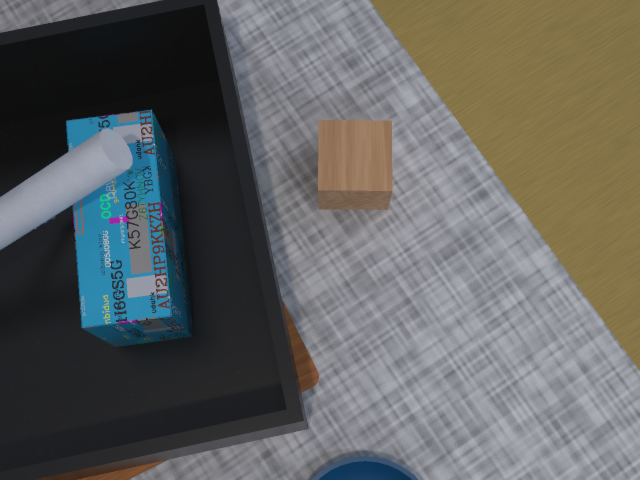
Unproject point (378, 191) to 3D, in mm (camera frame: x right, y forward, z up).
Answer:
(38, 635, 31)

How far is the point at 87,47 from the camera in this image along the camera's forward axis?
0.61 m

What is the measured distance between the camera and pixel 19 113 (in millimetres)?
681

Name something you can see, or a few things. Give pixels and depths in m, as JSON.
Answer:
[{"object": "box", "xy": [132, 239], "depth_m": 0.578}]

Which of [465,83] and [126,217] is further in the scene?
[465,83]

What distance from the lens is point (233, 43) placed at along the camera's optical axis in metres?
0.71

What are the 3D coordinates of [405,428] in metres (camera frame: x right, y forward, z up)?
(0.056, 0.647, -0.124)

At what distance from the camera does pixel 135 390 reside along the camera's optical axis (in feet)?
2.14

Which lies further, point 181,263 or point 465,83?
point 465,83

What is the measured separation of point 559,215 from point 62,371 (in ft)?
2.98

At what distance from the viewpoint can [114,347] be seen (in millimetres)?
657

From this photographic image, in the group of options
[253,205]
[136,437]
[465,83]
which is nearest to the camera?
[253,205]

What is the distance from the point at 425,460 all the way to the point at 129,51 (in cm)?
32.6

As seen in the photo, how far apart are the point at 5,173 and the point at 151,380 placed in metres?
0.18

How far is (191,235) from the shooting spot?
674 mm

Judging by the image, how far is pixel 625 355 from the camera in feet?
2.15

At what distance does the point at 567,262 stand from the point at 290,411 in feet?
3.04

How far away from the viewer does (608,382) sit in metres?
0.65
